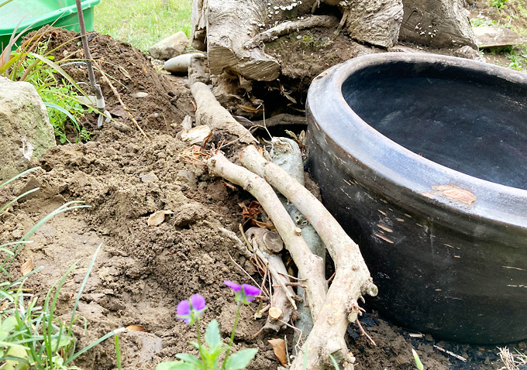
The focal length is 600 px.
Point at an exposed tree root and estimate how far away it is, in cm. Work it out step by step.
Pixel: (291, 29)
Edge pixels: (243, 45), (335, 18)
Span in the image = √((335 - 243)² + (45 - 18)²) = 96 px
Actual span ≈ 22.5 cm
Depth = focal length × actual span / span in the image = 600 × 22.5 / 96 = 140.6 cm
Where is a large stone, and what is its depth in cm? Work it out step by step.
Pixel: (180, 63)
Edge pixels: (165, 70), (202, 53)
Span in the image = √((202 - 165)² + (70 - 53)²) = 41 px
Actual span ≈ 12.4 cm
Depth = focal length × actual span / span in the image = 600 × 12.4 / 41 = 181.5 cm
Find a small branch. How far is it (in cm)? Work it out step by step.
Pixel: (281, 225)
Edge pixels: (221, 154), (325, 295)
Span in the image = √((325 - 221)² + (295 - 154)²) = 175 px
Actual span ≈ 30.4 cm
Depth = focal length × actual span / span in the image = 600 × 30.4 / 175 = 104.2 cm
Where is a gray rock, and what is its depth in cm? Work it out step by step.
Pixel: (170, 46)
Edge pixels: (150, 54), (187, 39)
Span in the image = √((187 - 150)² + (54 - 39)²) = 40 px
Actual span ≈ 13.9 cm
Depth = focal length × actual span / span in the image = 600 × 13.9 / 40 = 208.5 cm
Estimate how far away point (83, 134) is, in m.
1.308
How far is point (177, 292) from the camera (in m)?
0.999
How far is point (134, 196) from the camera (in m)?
1.091
